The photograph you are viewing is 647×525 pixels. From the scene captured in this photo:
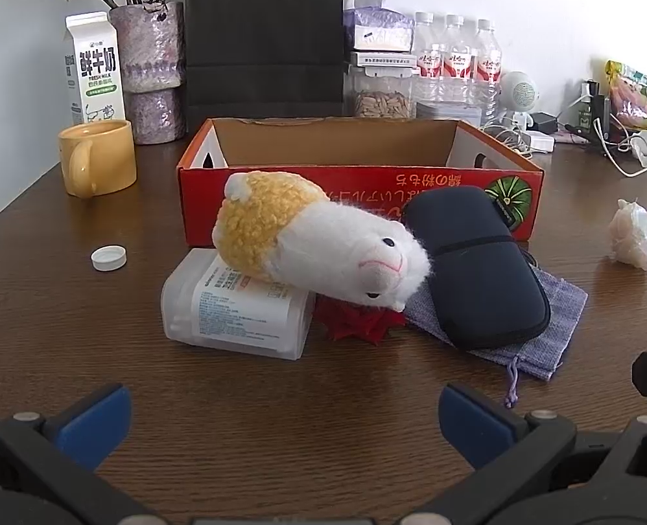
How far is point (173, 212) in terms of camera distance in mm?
487

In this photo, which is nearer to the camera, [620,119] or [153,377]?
[153,377]

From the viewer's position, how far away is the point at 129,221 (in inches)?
18.18

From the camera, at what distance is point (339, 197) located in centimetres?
39.9

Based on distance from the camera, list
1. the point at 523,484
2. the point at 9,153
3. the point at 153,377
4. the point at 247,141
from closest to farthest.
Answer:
the point at 523,484, the point at 153,377, the point at 247,141, the point at 9,153

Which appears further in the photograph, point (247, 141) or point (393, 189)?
point (247, 141)

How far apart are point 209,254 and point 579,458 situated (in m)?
0.26

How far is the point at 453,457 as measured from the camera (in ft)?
0.72

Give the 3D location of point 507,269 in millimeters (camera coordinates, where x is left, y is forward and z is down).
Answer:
(-119, 297, 4)

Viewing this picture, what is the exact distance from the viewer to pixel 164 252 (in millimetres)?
404

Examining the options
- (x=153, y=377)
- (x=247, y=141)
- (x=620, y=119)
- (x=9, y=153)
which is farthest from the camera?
(x=620, y=119)

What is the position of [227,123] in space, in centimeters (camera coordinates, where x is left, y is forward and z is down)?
(11.7, 57.6, -17.4)

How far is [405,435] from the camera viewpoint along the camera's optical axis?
0.760ft

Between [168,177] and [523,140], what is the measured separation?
0.59 meters

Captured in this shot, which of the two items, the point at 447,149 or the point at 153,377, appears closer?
the point at 153,377

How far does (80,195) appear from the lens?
49.1cm

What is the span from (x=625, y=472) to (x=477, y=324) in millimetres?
210

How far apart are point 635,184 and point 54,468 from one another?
2.689 ft

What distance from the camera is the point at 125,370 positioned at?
0.874 ft

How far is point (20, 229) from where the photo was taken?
44.9cm

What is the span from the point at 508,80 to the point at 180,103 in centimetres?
61.0

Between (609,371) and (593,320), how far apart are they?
0.199ft

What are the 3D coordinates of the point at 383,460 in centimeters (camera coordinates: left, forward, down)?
(-3.0, 21.7, 9.4)
